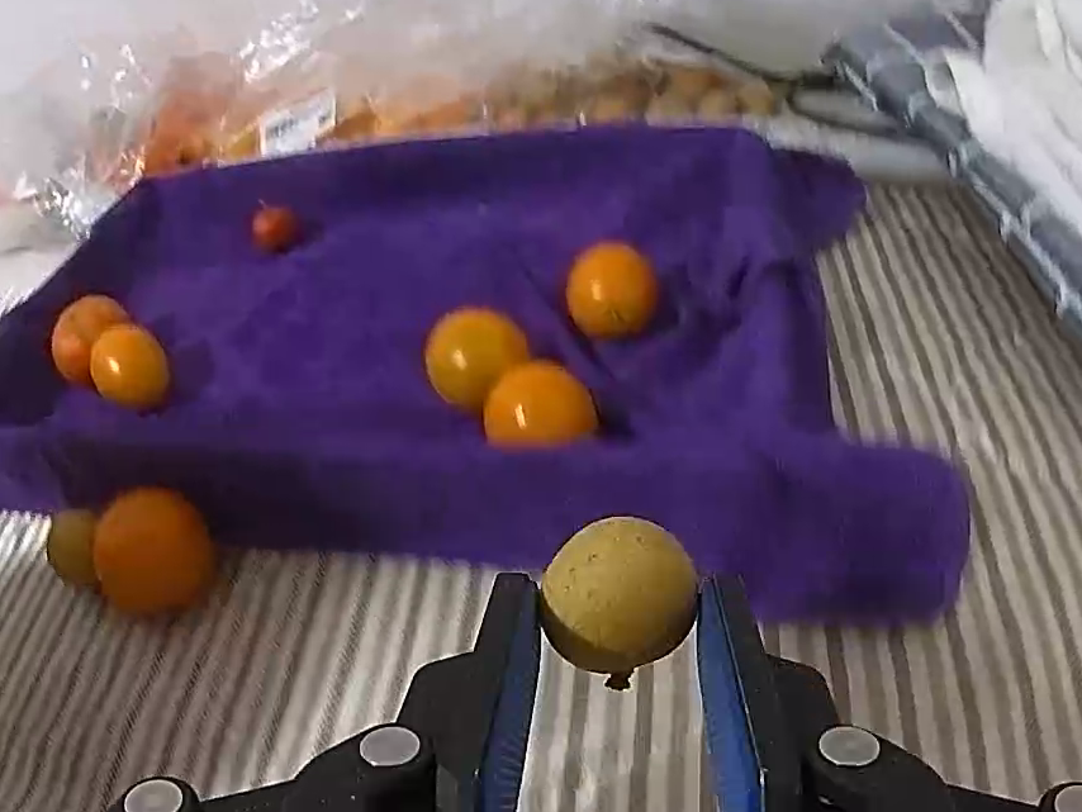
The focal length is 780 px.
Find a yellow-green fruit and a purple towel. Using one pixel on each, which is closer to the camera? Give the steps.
Yellow-green fruit: pixel (620, 580), depth ~ 11.1 cm
Purple towel: pixel (762, 466), depth ~ 18.2 cm
Comparison: 11.1 < 18.2
Answer: yellow-green fruit
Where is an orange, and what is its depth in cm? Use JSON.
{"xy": [156, 558], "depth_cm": 19.2}
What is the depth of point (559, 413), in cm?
21.6
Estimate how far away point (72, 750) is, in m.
0.168
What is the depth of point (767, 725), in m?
0.081
